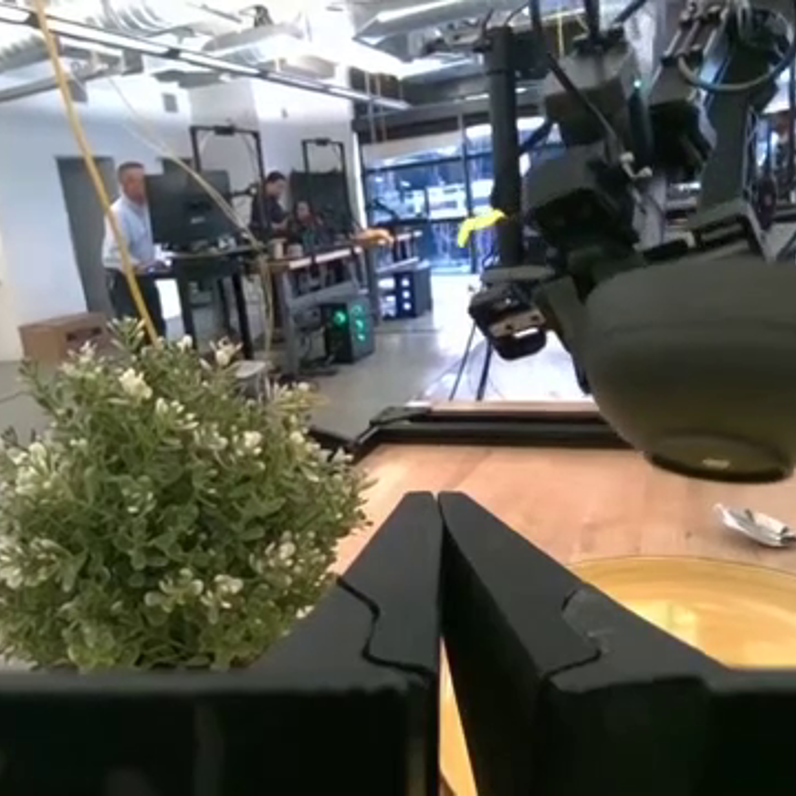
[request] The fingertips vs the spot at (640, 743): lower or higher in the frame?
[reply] higher
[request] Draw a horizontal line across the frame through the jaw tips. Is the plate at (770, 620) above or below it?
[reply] below
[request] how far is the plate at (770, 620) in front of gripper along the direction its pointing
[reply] around 25 centimeters
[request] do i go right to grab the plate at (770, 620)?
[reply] yes
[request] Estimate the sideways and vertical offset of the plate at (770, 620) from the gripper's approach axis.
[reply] 22 centimeters right, 20 centimeters down
